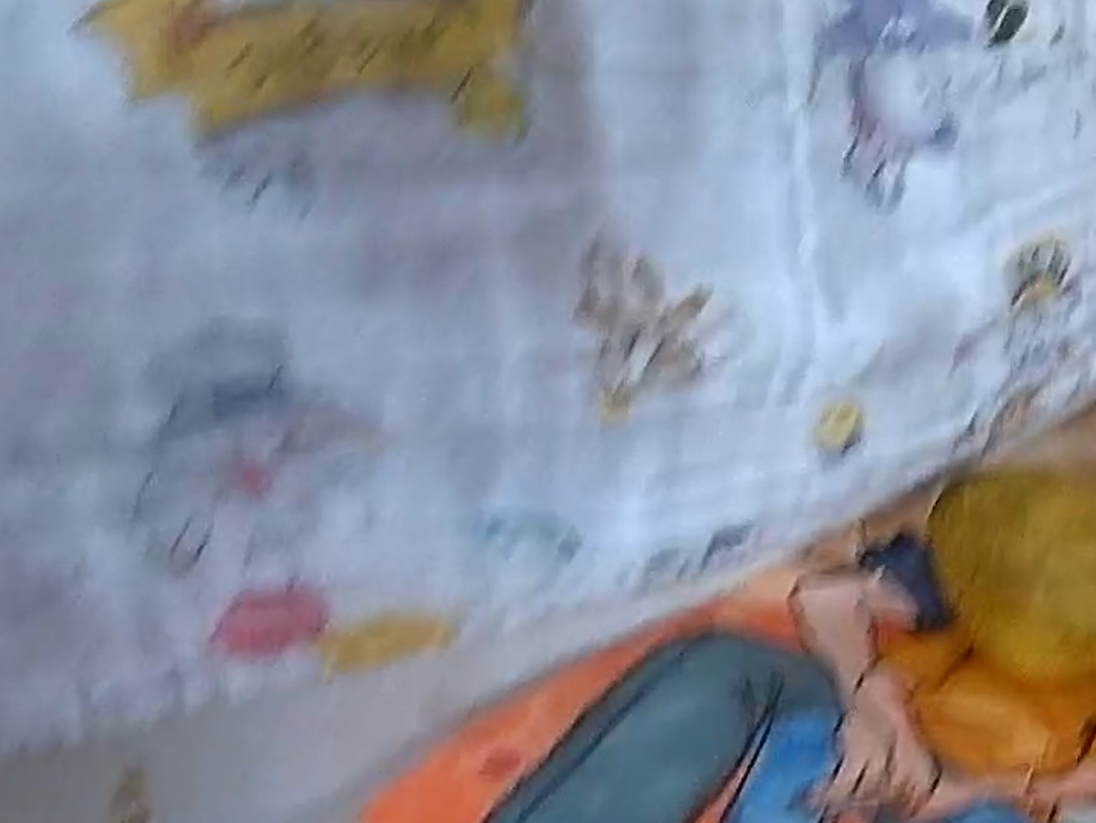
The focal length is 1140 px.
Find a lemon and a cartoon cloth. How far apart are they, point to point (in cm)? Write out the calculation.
Lemon: pixel (1050, 576), depth ≈ 26.5 cm
Cartoon cloth: pixel (211, 107), depth ≈ 13.8 cm
Difference across the image ≈ 16.6 cm
Depth difference = 26.5 - 13.8 = 12.7 cm
Straight-line distance = √(difference across the image² + depth difference²) = √(16.6² + 12.7²) = 20.9 cm
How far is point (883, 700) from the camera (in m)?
0.28
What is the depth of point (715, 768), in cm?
25.2
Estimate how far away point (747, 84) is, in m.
0.20
